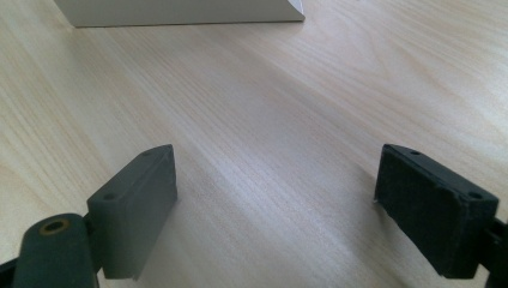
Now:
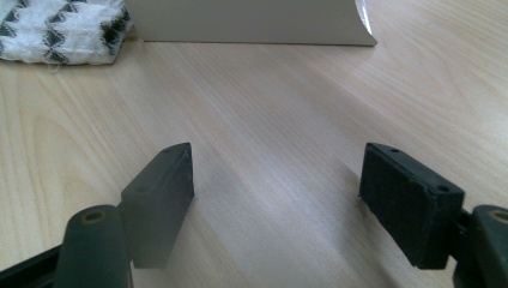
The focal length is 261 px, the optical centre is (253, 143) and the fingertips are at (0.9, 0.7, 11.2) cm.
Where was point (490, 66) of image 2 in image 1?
[409, 35]
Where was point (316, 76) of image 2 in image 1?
[245, 52]
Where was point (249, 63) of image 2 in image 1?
[180, 43]
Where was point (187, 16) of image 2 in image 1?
out of view
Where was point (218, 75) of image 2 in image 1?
[149, 56]
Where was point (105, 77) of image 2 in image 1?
[32, 63]
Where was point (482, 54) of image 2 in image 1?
[402, 25]
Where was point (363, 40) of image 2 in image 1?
[294, 16]
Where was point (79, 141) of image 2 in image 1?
[2, 127]
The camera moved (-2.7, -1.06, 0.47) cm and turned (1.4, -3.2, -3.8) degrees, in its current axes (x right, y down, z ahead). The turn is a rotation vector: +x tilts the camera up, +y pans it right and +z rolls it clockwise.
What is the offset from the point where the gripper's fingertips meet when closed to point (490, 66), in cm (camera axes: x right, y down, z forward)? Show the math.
In image 1: (409, 35)
Lens distortion: small
Corrected for the turn = (409, 35) rotated by (-1.4, 3.2, 3.8) degrees = (435, 50)
Disparity in x = 435 − 490 = -55 px
Pixels from centre = 435 − 253 = 182 px
Depth = (focal length × move right − pixels from centre × move ahead) ÷ disparity = (261 × (-2.7) − 182 × 0.47) ÷ (-55) = (-704.7 − 85.54) ÷ (-55) = -790.24 ÷ (-55) = 14.4 cm
Right of the camera = (x − centre x) × depth ÷ focal length = (490 − 253) × 14.4 ÷ 261 = 13.1 cm
Down from the camera = (y − centre y) × depth ÷ focal length = (66 − 143) × 14.4 ÷ 261 = -4.2 cm
From the fingertips = (right, down, depth) − fingertips = (13.1, -4.2, 14.4) − (0.9, 0.7, 11.2) = (12.2, -4.9, 3.2) cm
Between the fingers? no
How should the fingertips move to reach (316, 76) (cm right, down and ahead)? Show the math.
In image 1: (245, 52)
Lens distortion: small
Corrected for the turn = (245, 52) rotated by (-1.4, 3.2, 3.8) degrees = (265, 59)
Disparity in x = 265 − 316 = -51 px
Pixels from centre = 265 − 253 = 12 px
Depth = (focal length × move right − pixels from centre × move ahead) ÷ disparity = (261 × (-2.7) − 12 × 0.47) ÷ (-51) = (-704.7 − 5.64) ÷ (-51) = -710.34 ÷ (-51) = 13.9 cm
Right of the camera = (x − centre x) × depth ÷ focal length = (316 − 253) × 13.9 ÷ 261 = 3.4 cm
Down from the camera = (y − centre y) × depth ÷ focal length = (76 − 143) × 13.9 ÷ 261 = -3.6 cm
From the fingertips = (right, down, depth) − fingertips = (3.4, -3.6, 13.9) − (0.9, 0.7, 11.2) = (2.5, -4.3, 2.7) cm
Between the fingers? no
